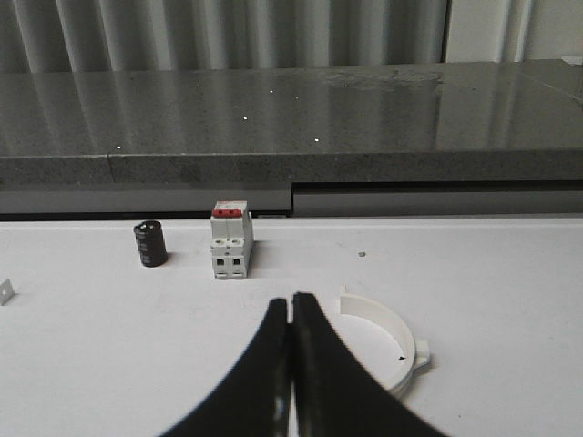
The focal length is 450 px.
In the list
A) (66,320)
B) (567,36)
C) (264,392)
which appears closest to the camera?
(264,392)

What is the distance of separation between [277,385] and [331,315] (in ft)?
1.212

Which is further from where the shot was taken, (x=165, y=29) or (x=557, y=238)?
(x=165, y=29)

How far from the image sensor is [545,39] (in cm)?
102.1

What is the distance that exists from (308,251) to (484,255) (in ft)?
0.656

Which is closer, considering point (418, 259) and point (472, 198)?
point (418, 259)

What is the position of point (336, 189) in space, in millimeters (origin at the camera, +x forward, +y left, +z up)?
(598, -64, 24)

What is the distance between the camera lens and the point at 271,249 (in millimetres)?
540

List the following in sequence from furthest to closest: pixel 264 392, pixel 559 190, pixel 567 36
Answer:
pixel 567 36, pixel 559 190, pixel 264 392

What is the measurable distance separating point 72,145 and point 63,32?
0.637 m

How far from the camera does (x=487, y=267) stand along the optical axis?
0.494 meters

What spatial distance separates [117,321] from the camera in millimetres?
437

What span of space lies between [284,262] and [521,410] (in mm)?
267

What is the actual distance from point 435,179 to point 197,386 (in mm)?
367

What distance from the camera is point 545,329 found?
407 mm

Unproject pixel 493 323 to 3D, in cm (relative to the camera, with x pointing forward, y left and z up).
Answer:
(41.6, -18.8, -10.6)

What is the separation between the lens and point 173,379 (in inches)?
14.65

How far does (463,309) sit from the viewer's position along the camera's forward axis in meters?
0.435

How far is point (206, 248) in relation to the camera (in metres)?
0.547

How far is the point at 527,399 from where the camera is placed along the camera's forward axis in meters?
0.342

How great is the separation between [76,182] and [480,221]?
52.1 cm

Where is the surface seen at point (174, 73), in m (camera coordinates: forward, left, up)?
(1.036, 0.262, 0.310)

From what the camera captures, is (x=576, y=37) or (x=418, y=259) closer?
(x=418, y=259)
